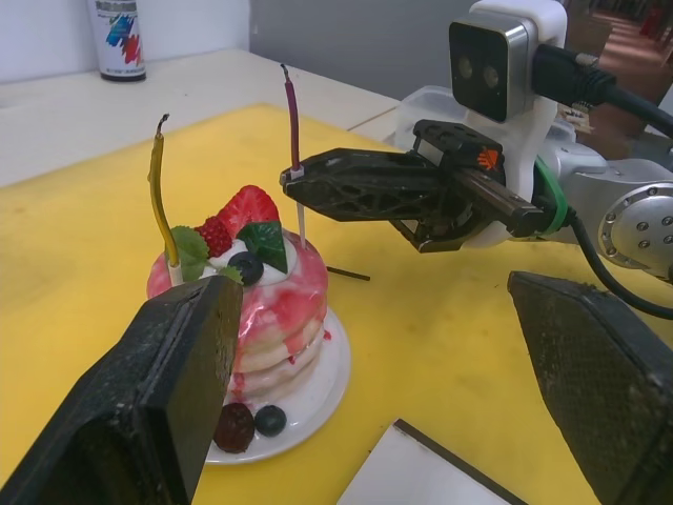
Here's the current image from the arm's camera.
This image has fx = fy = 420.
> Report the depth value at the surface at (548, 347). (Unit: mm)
about 84 millimetres
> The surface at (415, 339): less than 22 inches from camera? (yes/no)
yes
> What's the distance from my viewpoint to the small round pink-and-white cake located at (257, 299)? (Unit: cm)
about 16.9 centimetres
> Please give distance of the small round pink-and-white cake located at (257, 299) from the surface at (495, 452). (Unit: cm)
about 14.3 centimetres
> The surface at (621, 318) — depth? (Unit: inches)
about 2.7 inches
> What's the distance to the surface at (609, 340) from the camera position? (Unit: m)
about 0.066 metres
